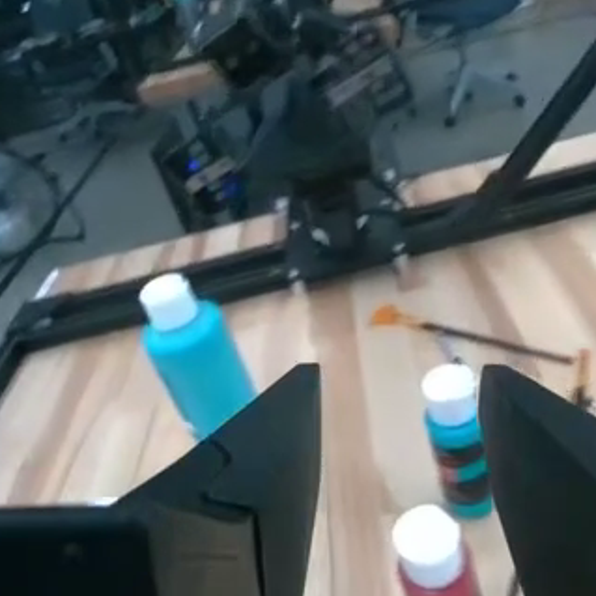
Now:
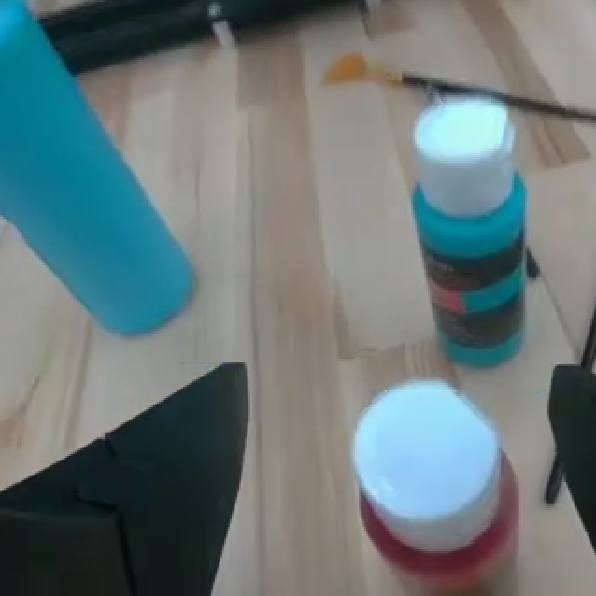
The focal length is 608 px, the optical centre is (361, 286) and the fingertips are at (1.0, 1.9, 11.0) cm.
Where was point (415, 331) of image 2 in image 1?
[429, 495]
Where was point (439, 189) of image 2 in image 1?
[438, 411]
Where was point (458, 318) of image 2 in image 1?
[453, 485]
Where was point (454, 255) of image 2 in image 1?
[449, 447]
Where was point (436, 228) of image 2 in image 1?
[437, 433]
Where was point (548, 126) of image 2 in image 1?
[518, 359]
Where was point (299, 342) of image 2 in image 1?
[357, 504]
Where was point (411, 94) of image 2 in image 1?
[428, 335]
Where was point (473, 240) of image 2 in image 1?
[458, 438]
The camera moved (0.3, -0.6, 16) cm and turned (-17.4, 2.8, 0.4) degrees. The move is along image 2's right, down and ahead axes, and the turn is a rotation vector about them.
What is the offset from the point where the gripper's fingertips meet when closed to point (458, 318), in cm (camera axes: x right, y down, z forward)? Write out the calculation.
In image 1: (453, 485)
Lens distortion: small
With the camera's turn undone = (453, 485) rotated by (17.4, -2.8, -0.4) degrees = (420, 293)
Disparity in x = 420 - 458 = -38 px
Pixels from centre = 420 - 361 = 59 px
Depth = (focal length * move right - pixels from centre * move ahead) / disparity = (608 * 0.3 - 59 * 16) / (-38) = (182.4 - 944) / (-38) = -761.6 / (-38) = 20.0 cm
Right of the camera = (x - centre x) * depth / focal length = (458 - 361) * 20.0 / 608 = 3.2 cm
Down from the camera = (y - centre y) * depth / focal length = (318 - 286) * 20.0 / 608 = 1.1 cm
Offset = (right, down, depth) - fingertips = (3.2, 1.1, 20.0) - (1.0, 1.9, 11.0) = (2.2, -0.8, 9.0) cm
If I closed now, would that point be between the fingertips? no
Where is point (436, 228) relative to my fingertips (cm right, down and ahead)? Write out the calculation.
In image 1: (437, 433)
Lens distortion: small
With the camera's turn undone = (437, 433) rotated by (17.4, -2.8, -0.4) degrees = (406, 245)
Disparity in x = 406 - 436 = -30 px
Pixels from centre = 406 - 361 = 45 px
Depth = (focal length * move right - pixels from centre * move ahead) / disparity = (608 * 0.3 - 45 * 16) / (-30) = (182.4 - 720) / (-30) = -537.6 / (-30) = 17.9 cm
Right of the camera = (x - centre x) * depth / focal length = (436 - 361) * 17.9 / 608 = 2.2 cm
Down from the camera = (y - centre y) * depth / focal length = (228 - 286) * 17.9 / 608 = -1.7 cm
Offset = (right, down, depth) - fingertips = (2.2, -1.7, 17.9) - (1.0, 1.9, 11.0) = (1.2, -3.6, 6.9) cm
If I closed now, would that point be between the fingertips? no
